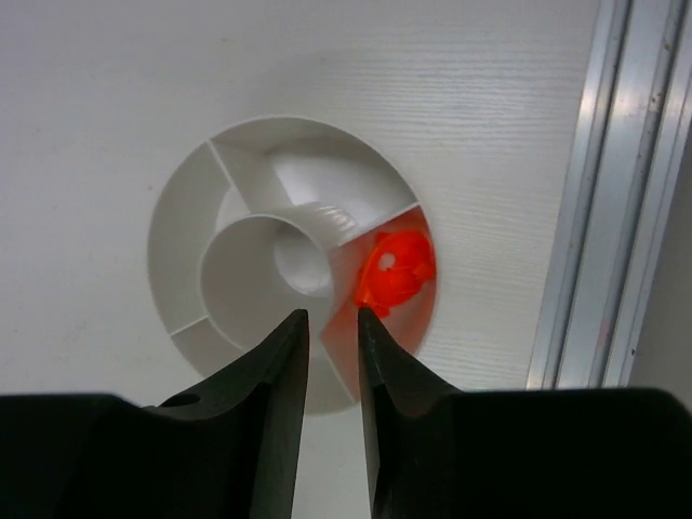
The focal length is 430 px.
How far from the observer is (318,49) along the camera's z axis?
27.3 cm

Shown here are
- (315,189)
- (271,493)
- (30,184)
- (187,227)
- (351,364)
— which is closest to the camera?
(271,493)

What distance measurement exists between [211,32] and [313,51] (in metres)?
0.07

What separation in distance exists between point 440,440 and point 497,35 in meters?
0.27

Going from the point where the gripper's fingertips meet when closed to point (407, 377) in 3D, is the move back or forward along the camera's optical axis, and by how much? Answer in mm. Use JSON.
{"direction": "back", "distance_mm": 63}

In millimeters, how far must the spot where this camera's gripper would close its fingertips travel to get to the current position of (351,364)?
76

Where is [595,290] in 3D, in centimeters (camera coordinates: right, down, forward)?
(16.4, 1.8, 28.2)

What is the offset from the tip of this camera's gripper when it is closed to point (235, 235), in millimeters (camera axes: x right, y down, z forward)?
(-46, -32, 44)

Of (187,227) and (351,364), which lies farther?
(187,227)

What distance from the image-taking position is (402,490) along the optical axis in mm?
62

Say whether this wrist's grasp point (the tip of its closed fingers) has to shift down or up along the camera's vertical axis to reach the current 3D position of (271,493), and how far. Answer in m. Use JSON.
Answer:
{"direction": "down", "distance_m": 0.028}

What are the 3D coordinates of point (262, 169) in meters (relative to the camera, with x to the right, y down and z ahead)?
(-0.049, -0.054, 0.245)

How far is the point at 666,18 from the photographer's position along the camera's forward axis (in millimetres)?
249

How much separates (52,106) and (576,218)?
1.253ft

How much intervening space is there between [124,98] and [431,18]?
21.9cm

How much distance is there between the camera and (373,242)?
0.24m

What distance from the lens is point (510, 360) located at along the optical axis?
286 mm

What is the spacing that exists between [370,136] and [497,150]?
80 millimetres

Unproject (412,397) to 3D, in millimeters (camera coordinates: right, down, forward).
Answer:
(11, 23, 74)

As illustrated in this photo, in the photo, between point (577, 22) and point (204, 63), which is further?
point (204, 63)

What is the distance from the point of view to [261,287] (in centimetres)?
24.4

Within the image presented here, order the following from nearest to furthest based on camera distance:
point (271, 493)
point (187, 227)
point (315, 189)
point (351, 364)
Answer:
point (271, 493), point (351, 364), point (187, 227), point (315, 189)

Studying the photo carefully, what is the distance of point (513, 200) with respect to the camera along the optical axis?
268 millimetres

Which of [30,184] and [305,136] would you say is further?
[30,184]

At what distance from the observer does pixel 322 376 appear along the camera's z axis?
217 millimetres

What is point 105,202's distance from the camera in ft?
1.06

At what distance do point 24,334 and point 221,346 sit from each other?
9.28 inches
